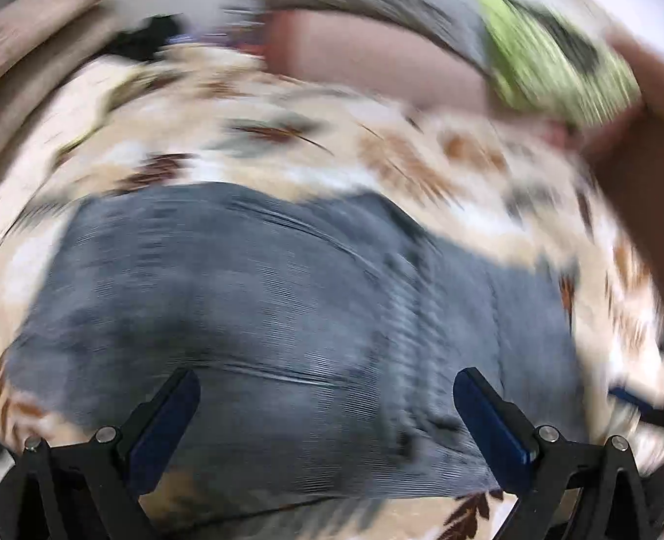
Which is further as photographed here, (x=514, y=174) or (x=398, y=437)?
(x=514, y=174)

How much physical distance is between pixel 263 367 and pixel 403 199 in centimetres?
22.6

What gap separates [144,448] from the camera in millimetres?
57

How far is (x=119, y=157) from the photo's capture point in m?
0.23

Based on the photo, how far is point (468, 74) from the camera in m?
0.49

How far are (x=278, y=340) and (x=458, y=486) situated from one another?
0.463 feet

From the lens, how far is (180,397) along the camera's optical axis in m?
0.08

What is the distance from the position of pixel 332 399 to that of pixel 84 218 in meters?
0.21

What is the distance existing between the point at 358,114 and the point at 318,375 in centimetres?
40.7

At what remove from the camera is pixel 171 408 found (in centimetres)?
7.7

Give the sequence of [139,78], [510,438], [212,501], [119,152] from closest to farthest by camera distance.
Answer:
[510,438] < [212,501] < [119,152] < [139,78]

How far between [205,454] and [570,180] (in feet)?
2.43

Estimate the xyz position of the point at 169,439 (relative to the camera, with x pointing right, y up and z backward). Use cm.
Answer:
(-4.9, -5.1, -7.1)

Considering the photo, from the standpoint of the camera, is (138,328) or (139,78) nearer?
(138,328)

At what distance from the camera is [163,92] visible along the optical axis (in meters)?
0.40

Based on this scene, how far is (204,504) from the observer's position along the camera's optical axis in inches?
4.43

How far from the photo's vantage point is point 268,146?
321 mm

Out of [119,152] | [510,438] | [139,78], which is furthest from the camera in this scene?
[139,78]

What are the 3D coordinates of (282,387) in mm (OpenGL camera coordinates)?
(-25, -60, -144)

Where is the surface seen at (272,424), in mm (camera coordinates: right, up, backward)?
(-29, -77, -134)

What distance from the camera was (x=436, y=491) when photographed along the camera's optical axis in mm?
132

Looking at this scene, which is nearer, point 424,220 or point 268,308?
point 268,308

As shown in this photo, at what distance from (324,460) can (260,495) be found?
40 mm
